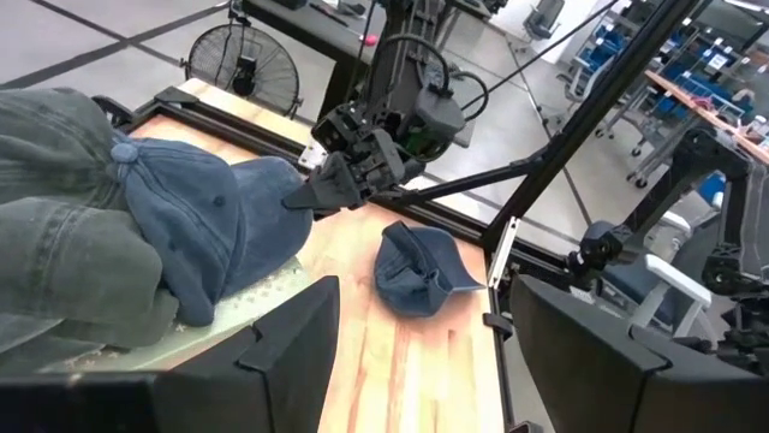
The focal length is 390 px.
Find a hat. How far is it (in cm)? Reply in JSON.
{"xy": [421, 272], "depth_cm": 69.2}
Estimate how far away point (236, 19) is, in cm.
119.7
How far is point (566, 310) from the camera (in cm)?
8.1
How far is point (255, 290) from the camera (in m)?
0.384
